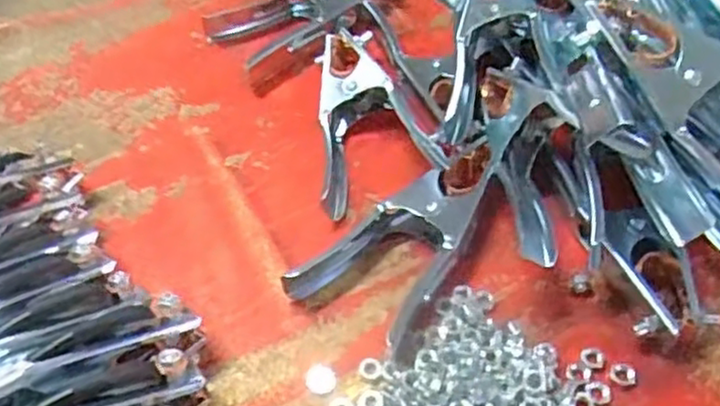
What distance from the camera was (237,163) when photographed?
485mm

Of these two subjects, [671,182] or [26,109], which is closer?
[671,182]

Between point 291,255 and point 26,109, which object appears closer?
point 291,255

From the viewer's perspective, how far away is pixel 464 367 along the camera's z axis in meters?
0.367

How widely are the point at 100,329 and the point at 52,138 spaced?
200 mm

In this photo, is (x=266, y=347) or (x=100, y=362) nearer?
(x=100, y=362)

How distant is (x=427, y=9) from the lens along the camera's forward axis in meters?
0.567

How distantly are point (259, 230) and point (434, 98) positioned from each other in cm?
14.9

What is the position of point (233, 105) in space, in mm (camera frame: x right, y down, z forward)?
(-94, -72, 522)

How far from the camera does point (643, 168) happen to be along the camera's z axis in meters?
0.377

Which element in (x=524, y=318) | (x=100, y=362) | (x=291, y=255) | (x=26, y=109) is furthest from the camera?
(x=26, y=109)

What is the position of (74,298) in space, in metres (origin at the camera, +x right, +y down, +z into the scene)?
(-0.156, 0.052, 0.385)

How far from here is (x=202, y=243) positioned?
0.447 metres

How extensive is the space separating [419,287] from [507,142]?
4.16 inches

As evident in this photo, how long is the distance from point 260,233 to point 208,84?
15.1cm

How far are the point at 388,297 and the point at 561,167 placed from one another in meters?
0.133

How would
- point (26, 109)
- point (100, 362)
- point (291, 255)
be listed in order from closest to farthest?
1. point (100, 362)
2. point (291, 255)
3. point (26, 109)

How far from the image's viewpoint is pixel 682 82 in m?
0.371

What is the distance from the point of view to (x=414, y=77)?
1.610 ft

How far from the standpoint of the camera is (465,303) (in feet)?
1.313

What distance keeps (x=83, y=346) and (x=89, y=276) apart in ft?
0.164

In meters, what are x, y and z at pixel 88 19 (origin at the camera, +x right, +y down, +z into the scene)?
(-0.231, -0.156, 0.598)

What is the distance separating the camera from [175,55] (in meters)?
0.562
